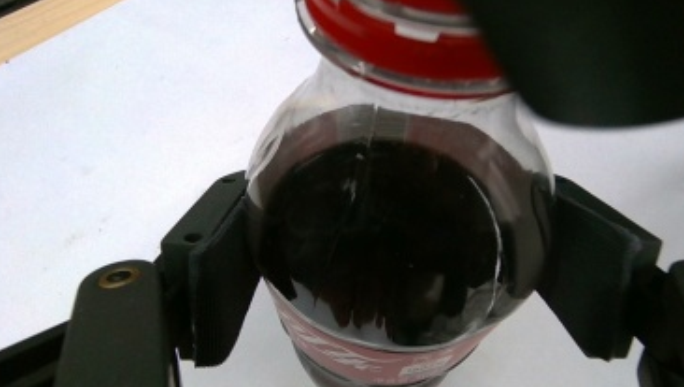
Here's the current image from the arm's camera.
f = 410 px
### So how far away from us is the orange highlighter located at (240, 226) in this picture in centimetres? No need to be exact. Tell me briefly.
I can't spot any orange highlighter.

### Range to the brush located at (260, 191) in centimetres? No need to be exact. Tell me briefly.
I can't spot any brush.

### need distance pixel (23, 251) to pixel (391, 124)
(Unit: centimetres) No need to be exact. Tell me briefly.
I get 26 cm.

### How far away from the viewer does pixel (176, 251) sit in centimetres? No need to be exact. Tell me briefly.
Estimated at 7 cm.

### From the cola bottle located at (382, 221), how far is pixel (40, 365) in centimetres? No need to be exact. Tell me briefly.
They're about 6 cm apart.

